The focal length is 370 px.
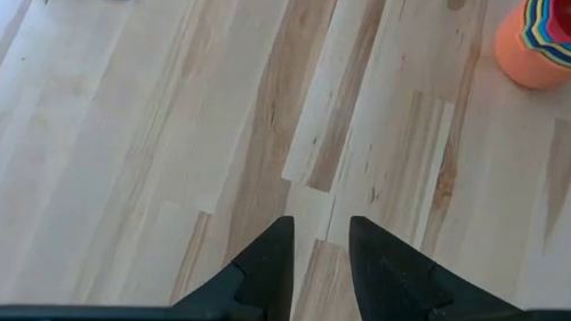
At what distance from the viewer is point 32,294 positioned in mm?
295

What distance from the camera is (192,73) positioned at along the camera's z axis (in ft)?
1.10

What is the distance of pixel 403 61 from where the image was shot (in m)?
0.34

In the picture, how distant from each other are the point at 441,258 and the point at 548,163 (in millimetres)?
134

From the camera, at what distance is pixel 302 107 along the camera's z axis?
0.33 meters

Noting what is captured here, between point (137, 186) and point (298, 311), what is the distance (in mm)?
170

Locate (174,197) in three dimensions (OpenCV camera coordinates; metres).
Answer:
(-0.094, 0.031, 0.313)

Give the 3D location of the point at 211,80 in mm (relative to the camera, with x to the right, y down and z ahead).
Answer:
(-66, -71, 334)

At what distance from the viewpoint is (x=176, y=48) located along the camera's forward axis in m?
0.34

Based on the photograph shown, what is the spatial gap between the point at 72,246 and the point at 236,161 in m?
0.15

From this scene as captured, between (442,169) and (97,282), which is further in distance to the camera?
(442,169)

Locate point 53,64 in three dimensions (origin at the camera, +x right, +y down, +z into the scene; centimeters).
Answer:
(-20.7, -8.5, 33.3)

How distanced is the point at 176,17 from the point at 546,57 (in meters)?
0.32

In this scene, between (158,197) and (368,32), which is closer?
(158,197)

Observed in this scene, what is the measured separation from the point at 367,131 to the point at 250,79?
11.4cm

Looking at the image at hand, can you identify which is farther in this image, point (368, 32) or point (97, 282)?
point (368, 32)

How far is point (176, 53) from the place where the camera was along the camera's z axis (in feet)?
1.11

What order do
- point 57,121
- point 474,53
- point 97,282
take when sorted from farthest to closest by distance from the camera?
point 474,53 > point 57,121 > point 97,282

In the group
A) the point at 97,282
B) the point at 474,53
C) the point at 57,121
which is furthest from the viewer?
the point at 474,53

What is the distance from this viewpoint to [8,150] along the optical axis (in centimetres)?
31.7

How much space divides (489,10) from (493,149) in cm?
13.7

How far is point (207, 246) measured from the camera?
306 millimetres

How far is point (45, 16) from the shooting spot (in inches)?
13.43
